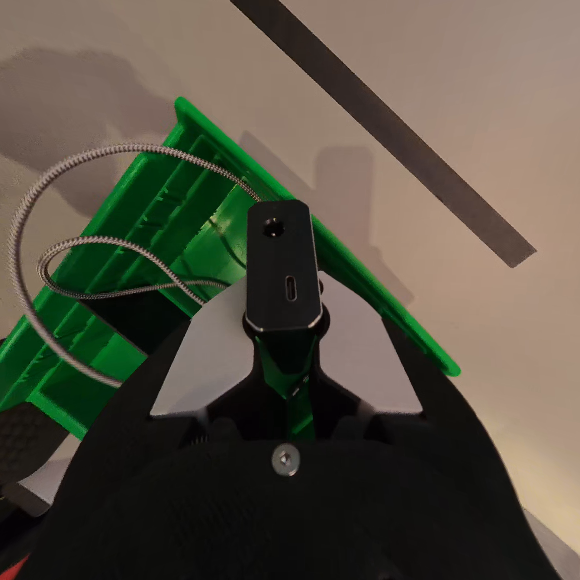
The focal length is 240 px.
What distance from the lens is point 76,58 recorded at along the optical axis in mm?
211

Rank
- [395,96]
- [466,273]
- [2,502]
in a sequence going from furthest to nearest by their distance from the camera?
1. [2,502]
2. [466,273]
3. [395,96]

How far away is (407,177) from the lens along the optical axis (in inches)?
8.44

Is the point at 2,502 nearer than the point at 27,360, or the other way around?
the point at 27,360

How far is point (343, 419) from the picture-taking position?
0.199 feet

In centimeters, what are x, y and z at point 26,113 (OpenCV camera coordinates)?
(-24.2, -16.2, 22.3)

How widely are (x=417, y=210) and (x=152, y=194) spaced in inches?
8.34

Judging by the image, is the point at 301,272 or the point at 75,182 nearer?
the point at 301,272

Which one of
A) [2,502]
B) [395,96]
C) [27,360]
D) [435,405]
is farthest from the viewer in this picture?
[2,502]

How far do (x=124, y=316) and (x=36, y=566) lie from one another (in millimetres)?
167

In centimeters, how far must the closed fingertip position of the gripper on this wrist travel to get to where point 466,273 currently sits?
18.7

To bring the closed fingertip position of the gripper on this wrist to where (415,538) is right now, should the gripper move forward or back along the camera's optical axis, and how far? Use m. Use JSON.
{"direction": "back", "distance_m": 0.105}

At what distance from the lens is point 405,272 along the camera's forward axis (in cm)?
23.2

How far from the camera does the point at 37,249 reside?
250 millimetres

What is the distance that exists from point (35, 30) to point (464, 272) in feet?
1.425

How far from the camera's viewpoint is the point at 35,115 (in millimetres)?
223

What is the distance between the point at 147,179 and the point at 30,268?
0.741ft

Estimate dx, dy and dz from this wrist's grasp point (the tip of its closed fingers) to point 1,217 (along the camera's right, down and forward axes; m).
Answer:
(-0.290, -0.066, 0.100)

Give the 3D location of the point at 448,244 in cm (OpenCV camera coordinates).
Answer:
(14.5, -4.2, 22.4)

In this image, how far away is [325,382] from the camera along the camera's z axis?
0.070 m

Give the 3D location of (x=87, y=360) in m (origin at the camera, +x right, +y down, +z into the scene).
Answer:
(-0.214, 0.075, 0.258)

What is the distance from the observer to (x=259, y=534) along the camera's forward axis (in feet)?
0.134

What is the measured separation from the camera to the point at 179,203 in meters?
0.176

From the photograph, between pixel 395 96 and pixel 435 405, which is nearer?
pixel 435 405

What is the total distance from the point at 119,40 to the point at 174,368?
291mm

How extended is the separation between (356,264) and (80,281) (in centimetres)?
17.6

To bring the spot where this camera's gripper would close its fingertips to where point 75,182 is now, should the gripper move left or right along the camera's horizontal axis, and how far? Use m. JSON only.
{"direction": "left", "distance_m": 0.204}
